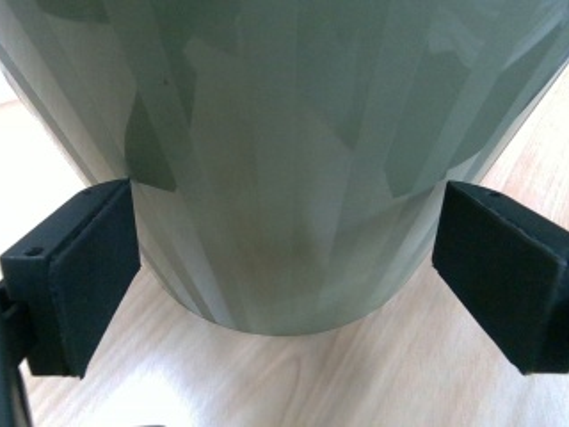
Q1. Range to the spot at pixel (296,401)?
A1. The spot at pixel (296,401) appears at a camera distance of 16.0 centimetres.

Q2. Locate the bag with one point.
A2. This photo doesn't show any bag.

